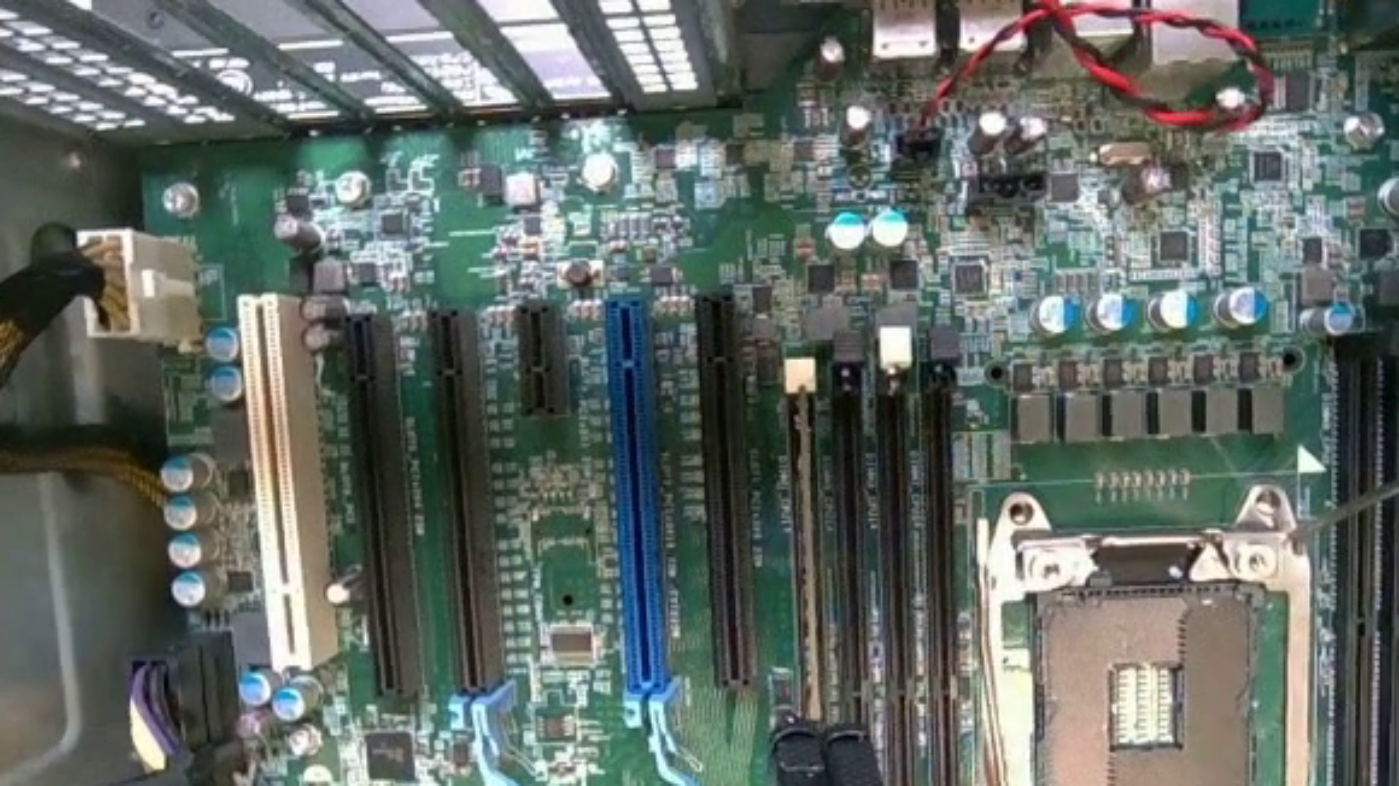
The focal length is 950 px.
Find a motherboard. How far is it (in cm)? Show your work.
Pixel: (611, 447)
Edge pixels: (167, 480), (1392, 433)
Size in pixels = sqrt((1392 - 167)**2 + (480 - 433)**2) = 1226 px
Actual size ~ 28.2 cm
Distance from the camera = focal length * actual size / size in pixels = 950 * 28.2 / 1226 = 21.9 cm
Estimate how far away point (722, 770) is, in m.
0.23
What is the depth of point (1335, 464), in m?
0.21
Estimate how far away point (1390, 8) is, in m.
0.19
